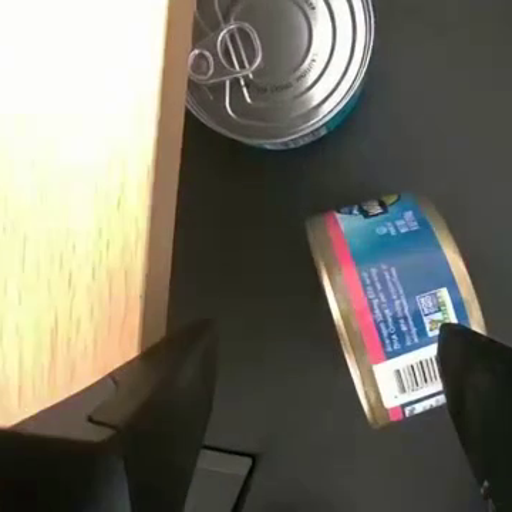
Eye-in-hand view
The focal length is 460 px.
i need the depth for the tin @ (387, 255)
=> In camera coordinates, the tin @ (387, 255) has a depth of 14.0 centimetres.
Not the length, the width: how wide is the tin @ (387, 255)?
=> To fit around the tin @ (387, 255), the fingers should spread 4.2 centimetres.
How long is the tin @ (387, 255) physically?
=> Based on the photo, the length of the tin @ (387, 255) is estimated at 6.9 centimetres.
